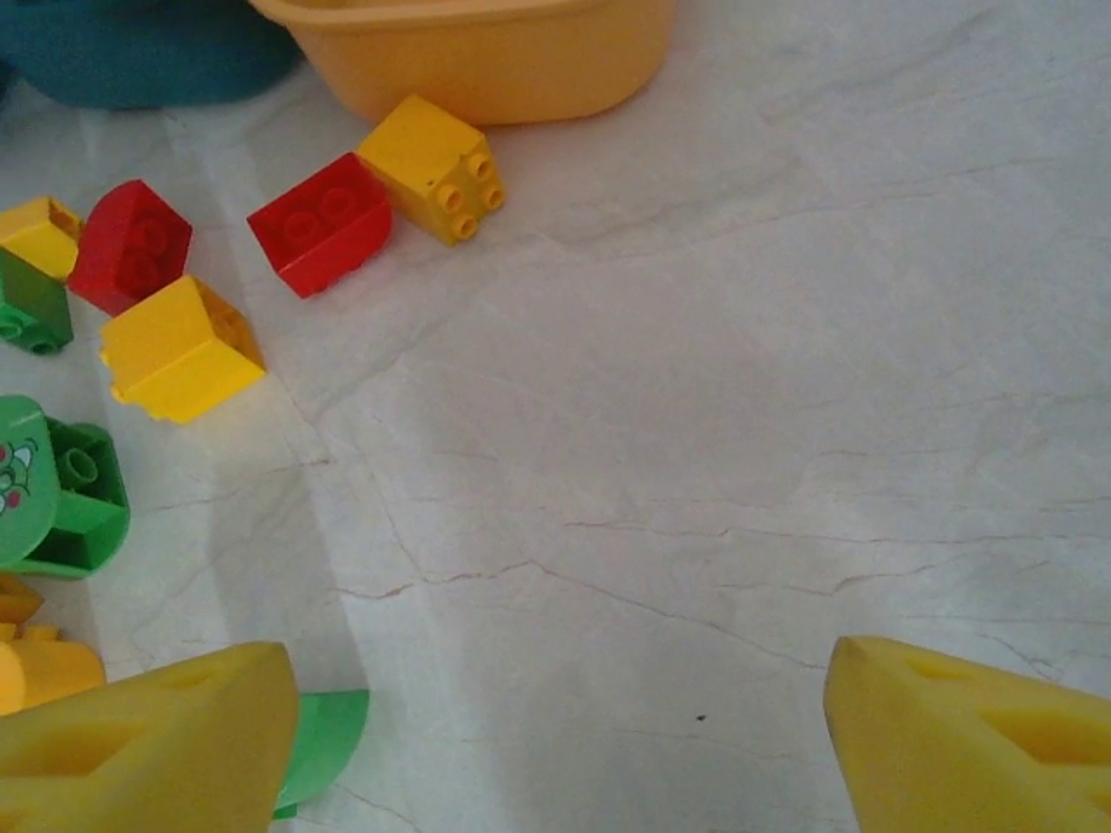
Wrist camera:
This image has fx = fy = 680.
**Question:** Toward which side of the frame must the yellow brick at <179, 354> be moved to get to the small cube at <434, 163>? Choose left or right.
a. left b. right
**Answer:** b.

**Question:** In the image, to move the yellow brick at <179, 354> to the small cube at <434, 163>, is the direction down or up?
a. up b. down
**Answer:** a.

